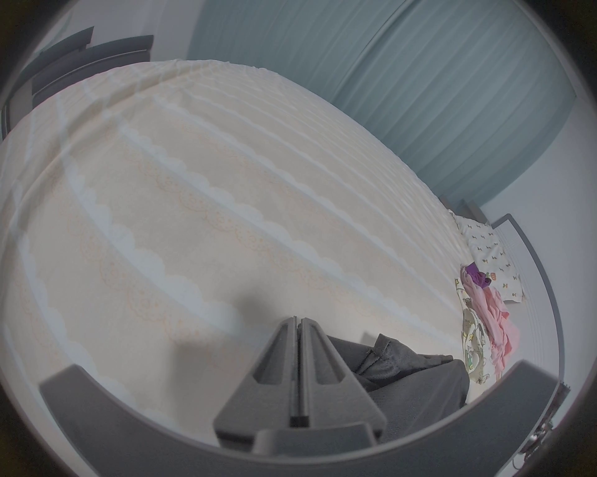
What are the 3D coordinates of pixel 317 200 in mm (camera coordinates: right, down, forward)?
(23, -45, 185)

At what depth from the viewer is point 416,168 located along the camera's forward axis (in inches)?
43.02

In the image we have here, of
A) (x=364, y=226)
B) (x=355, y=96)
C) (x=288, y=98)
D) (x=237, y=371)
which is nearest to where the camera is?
(x=237, y=371)

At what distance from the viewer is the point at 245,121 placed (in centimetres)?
21.0

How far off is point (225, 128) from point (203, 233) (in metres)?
0.167

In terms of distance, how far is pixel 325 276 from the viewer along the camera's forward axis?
0.444 feet

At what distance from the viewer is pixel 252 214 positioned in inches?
5.22

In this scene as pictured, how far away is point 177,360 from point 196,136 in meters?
0.210

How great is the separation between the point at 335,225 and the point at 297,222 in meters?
0.049

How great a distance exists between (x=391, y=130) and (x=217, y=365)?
1.491 m

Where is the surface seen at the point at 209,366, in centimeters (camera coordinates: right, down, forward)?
(-4.8, 7.0, 6.7)

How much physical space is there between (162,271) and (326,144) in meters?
0.342

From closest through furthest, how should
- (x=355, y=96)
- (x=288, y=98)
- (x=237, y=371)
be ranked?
(x=237, y=371), (x=288, y=98), (x=355, y=96)

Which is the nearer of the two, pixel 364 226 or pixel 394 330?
pixel 394 330

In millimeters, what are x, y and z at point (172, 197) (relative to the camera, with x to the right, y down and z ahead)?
(-97, -32, 104)

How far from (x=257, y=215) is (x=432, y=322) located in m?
0.280

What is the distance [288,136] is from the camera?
0.800 ft

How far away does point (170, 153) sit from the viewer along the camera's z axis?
0.397 ft

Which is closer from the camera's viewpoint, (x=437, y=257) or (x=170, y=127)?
(x=170, y=127)

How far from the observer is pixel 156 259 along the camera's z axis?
0.081 metres

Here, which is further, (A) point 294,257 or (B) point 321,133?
(B) point 321,133

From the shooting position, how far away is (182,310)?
0.076 m

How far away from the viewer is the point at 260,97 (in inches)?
12.10
